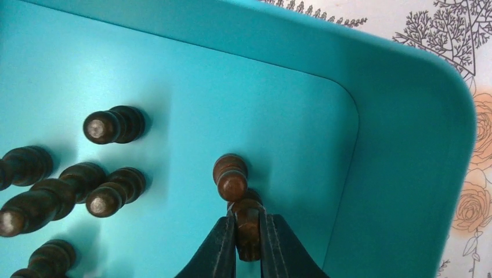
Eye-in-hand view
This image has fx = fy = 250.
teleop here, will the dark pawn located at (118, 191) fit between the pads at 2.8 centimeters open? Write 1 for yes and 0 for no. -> 1
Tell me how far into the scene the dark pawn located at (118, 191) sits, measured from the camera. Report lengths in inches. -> 3.6
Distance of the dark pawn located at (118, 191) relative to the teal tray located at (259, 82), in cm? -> 7.2
